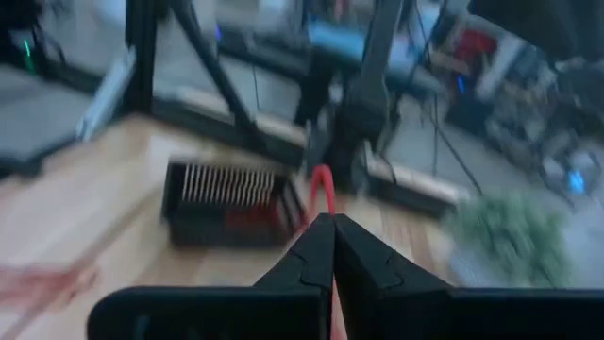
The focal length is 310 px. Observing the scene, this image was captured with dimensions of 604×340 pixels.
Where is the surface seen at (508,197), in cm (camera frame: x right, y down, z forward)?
(25.9, 3.2, 38.5)

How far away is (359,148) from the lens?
519 millimetres

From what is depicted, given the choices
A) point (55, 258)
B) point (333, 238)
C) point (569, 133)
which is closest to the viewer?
point (333, 238)

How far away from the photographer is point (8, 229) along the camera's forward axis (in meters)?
0.284

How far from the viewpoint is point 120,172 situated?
0.396 meters

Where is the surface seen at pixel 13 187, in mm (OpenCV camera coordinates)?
(-310, 16, 324)

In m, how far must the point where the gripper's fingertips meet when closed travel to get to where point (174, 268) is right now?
0.255

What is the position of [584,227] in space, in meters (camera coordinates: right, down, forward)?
(2.685, 0.521, 2.901)

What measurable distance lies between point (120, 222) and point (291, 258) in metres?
0.328

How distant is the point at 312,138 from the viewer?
1.991 ft

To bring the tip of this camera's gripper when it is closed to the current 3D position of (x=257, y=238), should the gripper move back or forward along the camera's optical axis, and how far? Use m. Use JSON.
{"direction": "forward", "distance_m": 0.230}

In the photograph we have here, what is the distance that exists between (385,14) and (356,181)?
0.901 ft

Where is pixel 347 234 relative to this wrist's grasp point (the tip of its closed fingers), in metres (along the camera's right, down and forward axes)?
(0.002, -0.001, -0.023)

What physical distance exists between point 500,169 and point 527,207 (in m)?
3.751

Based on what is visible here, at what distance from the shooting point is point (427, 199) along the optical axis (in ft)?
1.910

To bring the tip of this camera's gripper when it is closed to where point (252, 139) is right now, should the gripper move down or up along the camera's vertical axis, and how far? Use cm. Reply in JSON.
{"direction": "up", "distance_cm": 7.4}

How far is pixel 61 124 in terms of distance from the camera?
43.6cm

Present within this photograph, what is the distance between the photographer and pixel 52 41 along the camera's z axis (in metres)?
0.556

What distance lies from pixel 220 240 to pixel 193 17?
334 millimetres

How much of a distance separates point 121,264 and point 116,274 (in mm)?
11

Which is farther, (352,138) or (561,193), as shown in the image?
(561,193)

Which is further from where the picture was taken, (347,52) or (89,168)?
(347,52)

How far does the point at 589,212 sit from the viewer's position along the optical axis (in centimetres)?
315.9

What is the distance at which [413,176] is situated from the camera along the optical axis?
0.676 m

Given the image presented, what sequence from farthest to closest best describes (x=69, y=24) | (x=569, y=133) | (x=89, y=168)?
1. (x=569, y=133)
2. (x=69, y=24)
3. (x=89, y=168)

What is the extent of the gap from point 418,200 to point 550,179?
3924 mm

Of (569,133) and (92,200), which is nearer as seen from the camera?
(92,200)
